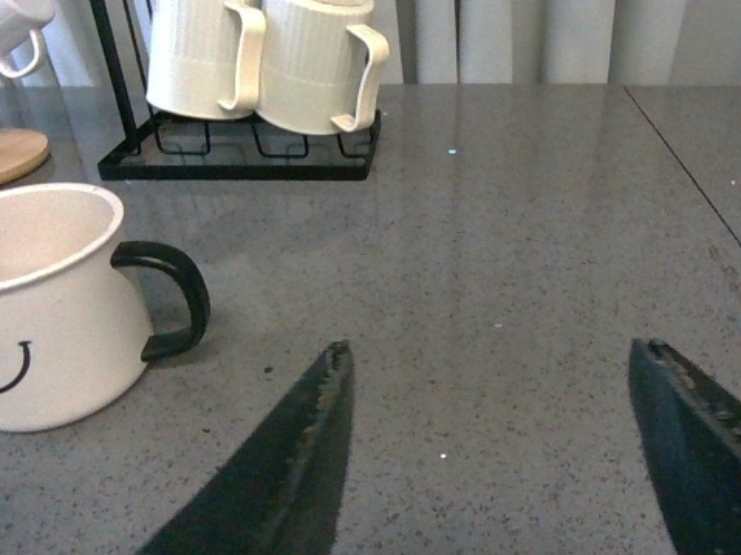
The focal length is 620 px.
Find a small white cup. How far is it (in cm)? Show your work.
Location: (194, 70)
Opposite edges: (150, 40), (238, 48)
Apparent size = √((238 - 150)² + (48 - 40)²) = 88 px
Physical size ≈ 6.6 cm
Depth = focal length · physical size / apparent size = 620 · 6.6 / 88 = 46.5 cm
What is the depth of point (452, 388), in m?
0.306
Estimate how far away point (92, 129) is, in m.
0.617
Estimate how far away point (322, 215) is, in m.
0.455
